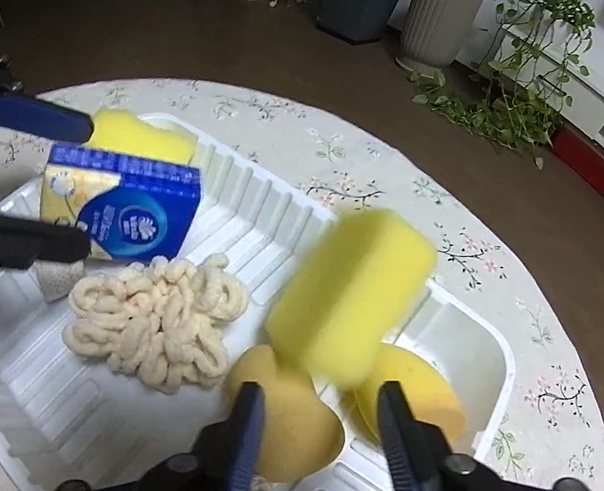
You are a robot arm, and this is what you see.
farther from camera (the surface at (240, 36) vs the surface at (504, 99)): The surface at (240, 36)
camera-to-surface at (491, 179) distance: 115.5 cm
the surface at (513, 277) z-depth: 24.2 cm
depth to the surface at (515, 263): 25.1 cm
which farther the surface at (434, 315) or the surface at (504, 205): The surface at (504, 205)
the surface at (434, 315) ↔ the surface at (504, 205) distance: 107.4 cm
